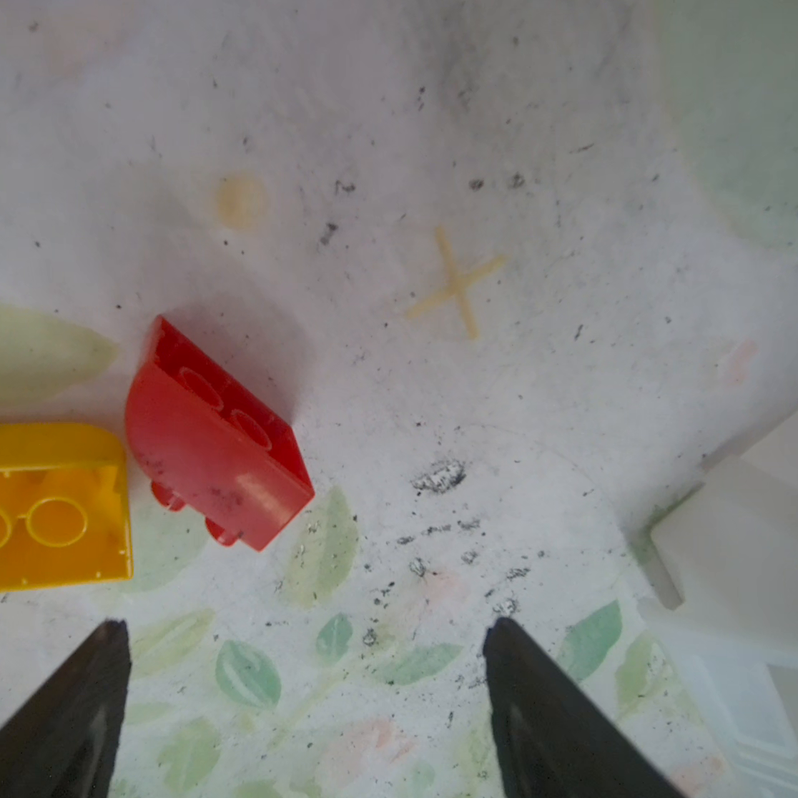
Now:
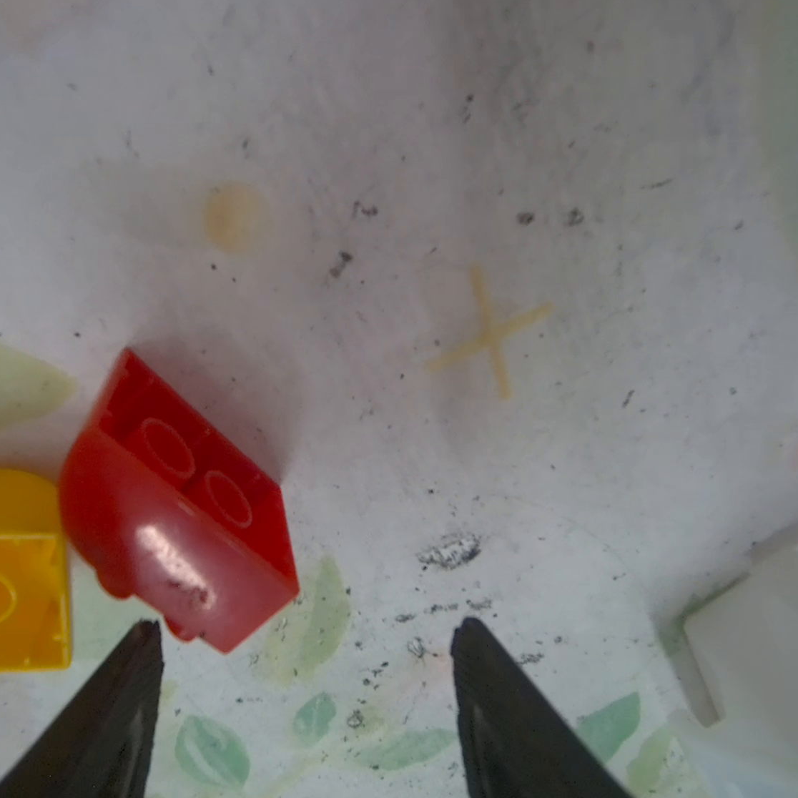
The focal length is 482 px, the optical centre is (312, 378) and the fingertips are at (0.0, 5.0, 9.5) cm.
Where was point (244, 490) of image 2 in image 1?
[262, 427]
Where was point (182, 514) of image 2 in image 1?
[222, 433]
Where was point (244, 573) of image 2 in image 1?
[272, 479]
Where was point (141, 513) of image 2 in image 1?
[189, 434]
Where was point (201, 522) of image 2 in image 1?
[237, 439]
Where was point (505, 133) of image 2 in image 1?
[453, 116]
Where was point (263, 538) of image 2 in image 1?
[285, 458]
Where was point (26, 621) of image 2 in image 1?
[95, 541]
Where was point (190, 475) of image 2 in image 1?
[221, 409]
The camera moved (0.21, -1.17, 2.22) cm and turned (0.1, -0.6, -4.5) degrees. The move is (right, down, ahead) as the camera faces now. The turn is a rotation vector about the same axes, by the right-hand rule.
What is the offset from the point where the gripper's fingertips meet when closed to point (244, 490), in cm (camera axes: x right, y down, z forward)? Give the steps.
In image 1: (262, 427)
Lens distortion: small
Without the rotation = (262, 427) rotated by (-0.1, 0.6, 4.5) degrees = (263, 424)
Parallax in y = 424 − 490 = -66 px
Pixels from centre = 424 − 378 = 46 px
Depth = (focal length × move down − pixels from centre × move ahead) / parallax = (482 × (-1.17) − 46 × 2.22) / (-66) = (-563.94 − 102.12) / (-66) = -666.06 / (-66) = 10.1 cm
Right of the camera = (x − centre x) × depth / focal length = (244 − 312) × 10.1 / 482 = -1.4 cm
Down from the camera = (y − centre y) × depth / focal length = (490 − 378) × 10.1 / 482 = 2.3 cm
From the fingertips = (right, down, depth) − fingertips = (-1.4, 2.3, 10.1) − (0.0, 5.0, 9.5) = (-1.4, -2.7, 0.6) cm
Between the fingers? no
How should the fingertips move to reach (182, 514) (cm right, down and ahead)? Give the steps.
In image 1: (222, 433)
Lens distortion: small
Without the rotation = (222, 433) rotated by (-0.1, 0.6, 4.5) degrees = (223, 427)
Parallax in y = 427 − 514 = -87 px
Pixels from centre = 427 − 378 = 49 px
Depth = (focal length × move down − pixels from centre × move ahead) / parallax = (482 × (-1.17) − 49 × 2.22) / (-87) = (-563.94 − 108.78) / (-87) = -672.72 / (-87) = 7.7 cm
Right of the camera ≈ -2.1 cm
Down from the camera ≈ 2.0 cm
From the fingertips = (right, down, depth) − fingertips = (-2.1, 2.0, 7.7) − (0.0, 5.0, 9.5) = (-2.1, -3.0, -1.8) cm
Between the fingers? no
